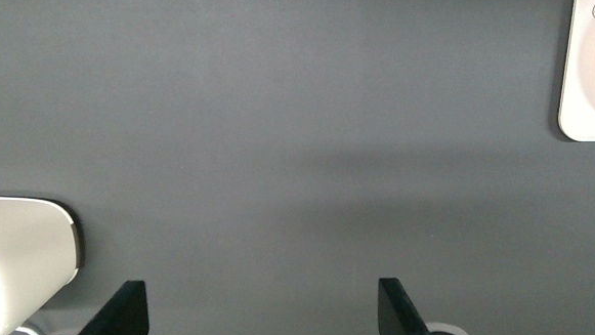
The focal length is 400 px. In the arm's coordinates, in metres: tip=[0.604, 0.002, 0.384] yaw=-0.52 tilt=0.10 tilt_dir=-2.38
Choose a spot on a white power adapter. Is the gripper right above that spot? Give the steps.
White power adapter: at (17, 243)
Spot straight below the gripper: (289, 149)
Gap right in the picture: about -0.321 m
Gap up in the picture: about -0.089 m
Picture right, in the arm's axes = (cos(yaw), sin(yaw)) = (cos(-0.52), sin(-0.52)) = (0.868, -0.497)
Picture up, in the arm's axes = (-sin(yaw), cos(yaw)) = (0.497, 0.868)
Move = gap right * picture right + gap up * picture up = -0.321 * (0.868, -0.497) + (-0.089) * (0.497, 0.868) = (-0.323, 0.082) m
New position = tip + move = (0.604, 0.002) + (-0.323, 0.082) = (0.281, 0.084) m
Length of the move = sqrt((-0.323)^2 + 0.082^2) = 0.333 m
Lined up (within 0.02 m)? 0.333 >= 0.02, so no
